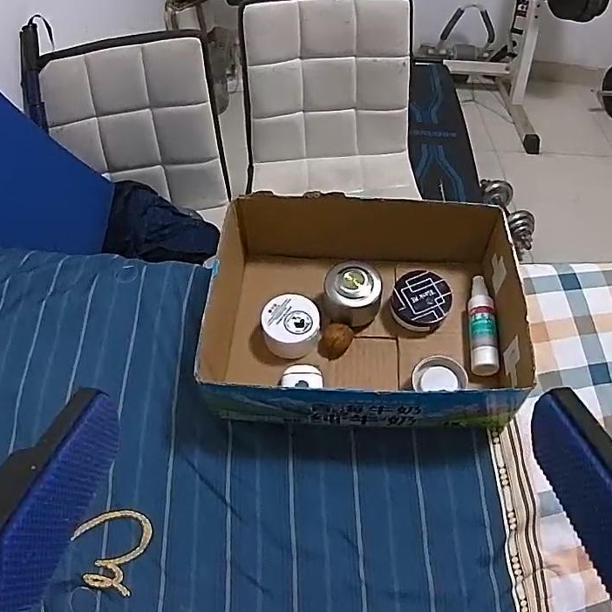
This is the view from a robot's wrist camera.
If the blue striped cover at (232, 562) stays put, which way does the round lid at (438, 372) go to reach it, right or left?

Left

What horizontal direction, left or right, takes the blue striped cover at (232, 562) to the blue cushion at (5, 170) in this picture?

Left

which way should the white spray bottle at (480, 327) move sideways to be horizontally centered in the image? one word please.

Left

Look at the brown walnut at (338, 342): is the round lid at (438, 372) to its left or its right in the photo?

Right

